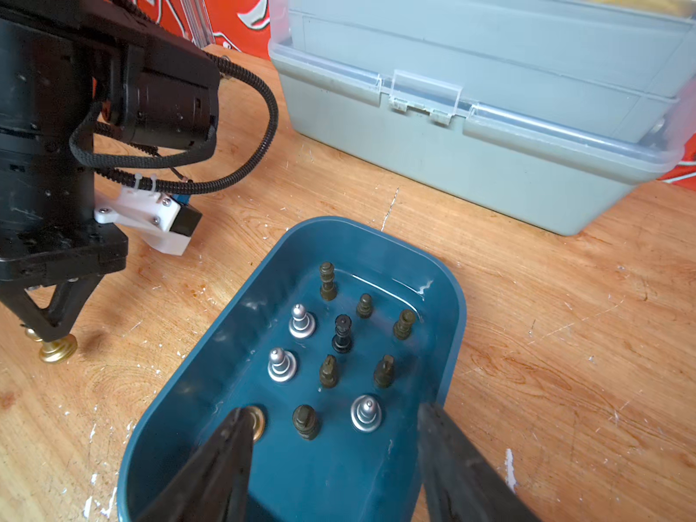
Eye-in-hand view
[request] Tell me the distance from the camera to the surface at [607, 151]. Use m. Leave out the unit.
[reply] 0.255
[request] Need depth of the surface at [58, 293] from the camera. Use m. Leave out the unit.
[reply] 0.208
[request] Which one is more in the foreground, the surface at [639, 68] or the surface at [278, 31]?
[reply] surface at [639, 68]
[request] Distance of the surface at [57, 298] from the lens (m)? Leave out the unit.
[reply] 0.209
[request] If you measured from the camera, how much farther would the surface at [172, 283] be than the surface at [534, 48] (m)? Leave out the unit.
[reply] 0.058
